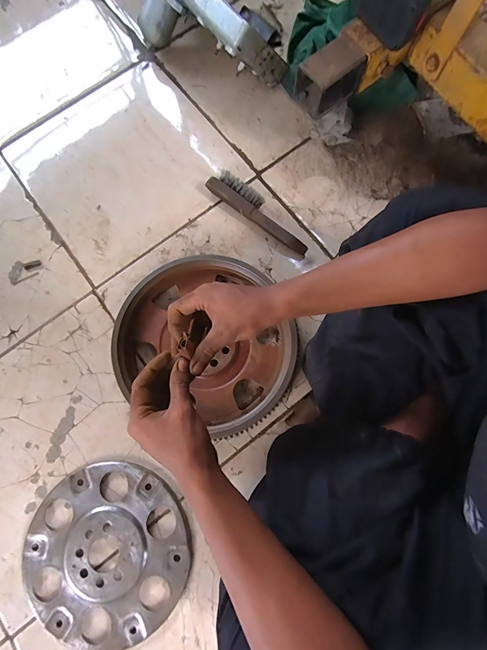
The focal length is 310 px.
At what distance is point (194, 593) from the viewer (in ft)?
1.608

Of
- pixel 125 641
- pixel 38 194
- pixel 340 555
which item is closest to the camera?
pixel 340 555

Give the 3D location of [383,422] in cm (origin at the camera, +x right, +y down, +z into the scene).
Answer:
(19.7, 13.7, 43.4)

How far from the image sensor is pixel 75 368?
1.884 feet

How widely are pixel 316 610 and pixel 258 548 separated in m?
0.069

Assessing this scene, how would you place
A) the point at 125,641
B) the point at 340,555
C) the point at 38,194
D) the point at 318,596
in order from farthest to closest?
1. the point at 38,194
2. the point at 125,641
3. the point at 340,555
4. the point at 318,596

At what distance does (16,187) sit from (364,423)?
0.797 m

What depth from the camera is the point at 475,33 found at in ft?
1.580

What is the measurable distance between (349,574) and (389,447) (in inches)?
6.32

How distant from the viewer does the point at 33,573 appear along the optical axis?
0.502 m

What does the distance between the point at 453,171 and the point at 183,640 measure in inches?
39.13

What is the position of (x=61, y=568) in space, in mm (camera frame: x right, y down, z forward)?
(-295, 394, 500)

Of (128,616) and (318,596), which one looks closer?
(318,596)

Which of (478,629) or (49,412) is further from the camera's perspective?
(49,412)

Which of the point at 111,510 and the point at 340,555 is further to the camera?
the point at 111,510

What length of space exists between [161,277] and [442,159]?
0.640 m

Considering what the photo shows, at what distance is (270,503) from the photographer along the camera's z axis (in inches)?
14.63

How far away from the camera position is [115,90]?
67.9cm

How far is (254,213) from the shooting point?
598 mm

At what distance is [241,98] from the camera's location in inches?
26.81

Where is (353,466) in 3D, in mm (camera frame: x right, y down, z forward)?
(143, 184, 402)

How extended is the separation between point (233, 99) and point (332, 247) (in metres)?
0.401

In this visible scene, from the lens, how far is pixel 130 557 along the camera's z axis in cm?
49.5
